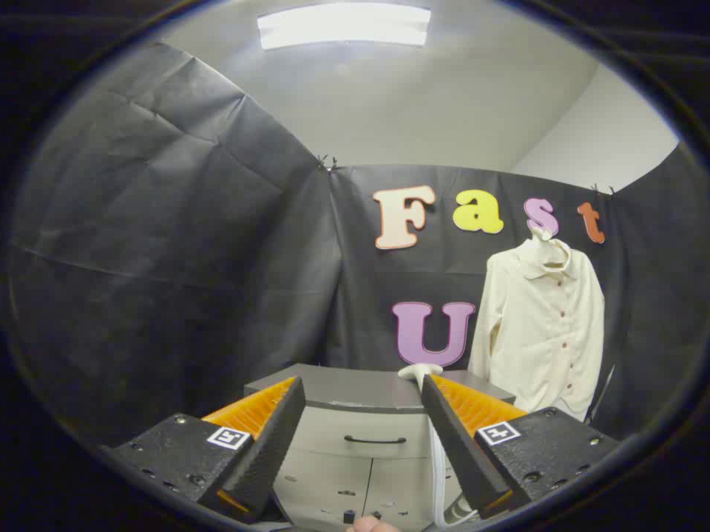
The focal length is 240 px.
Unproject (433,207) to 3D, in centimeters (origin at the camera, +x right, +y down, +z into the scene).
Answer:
(33.7, -29.8, 99.2)

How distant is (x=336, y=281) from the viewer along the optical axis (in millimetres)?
875

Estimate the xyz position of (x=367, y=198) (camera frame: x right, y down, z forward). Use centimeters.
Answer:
(5.6, -35.1, 105.3)

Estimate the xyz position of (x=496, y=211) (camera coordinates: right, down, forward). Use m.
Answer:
(0.630, -0.288, 0.932)

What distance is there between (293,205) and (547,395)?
104.5cm

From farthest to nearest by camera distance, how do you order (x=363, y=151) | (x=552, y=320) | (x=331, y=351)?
(x=363, y=151) → (x=331, y=351) → (x=552, y=320)

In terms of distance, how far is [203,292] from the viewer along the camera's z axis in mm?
451

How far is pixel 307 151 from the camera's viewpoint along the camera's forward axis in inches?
35.43

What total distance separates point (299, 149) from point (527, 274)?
92.5 centimetres

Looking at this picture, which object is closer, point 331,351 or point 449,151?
point 331,351

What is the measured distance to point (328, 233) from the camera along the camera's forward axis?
3.132 ft

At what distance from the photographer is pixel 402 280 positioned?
0.913 m

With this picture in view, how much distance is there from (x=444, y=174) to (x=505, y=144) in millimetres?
1934

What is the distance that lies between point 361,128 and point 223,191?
2.119 metres

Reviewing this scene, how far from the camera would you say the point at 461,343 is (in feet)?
2.554

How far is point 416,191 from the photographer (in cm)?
101.0

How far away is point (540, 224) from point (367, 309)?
0.927 metres

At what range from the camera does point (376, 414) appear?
0.332 metres

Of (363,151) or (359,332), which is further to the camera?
(363,151)

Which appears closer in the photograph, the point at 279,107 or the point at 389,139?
the point at 279,107

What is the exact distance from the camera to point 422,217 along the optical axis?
3.187 ft

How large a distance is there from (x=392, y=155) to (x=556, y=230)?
2.084 meters

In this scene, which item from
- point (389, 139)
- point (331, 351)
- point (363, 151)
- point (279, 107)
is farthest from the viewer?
point (363, 151)
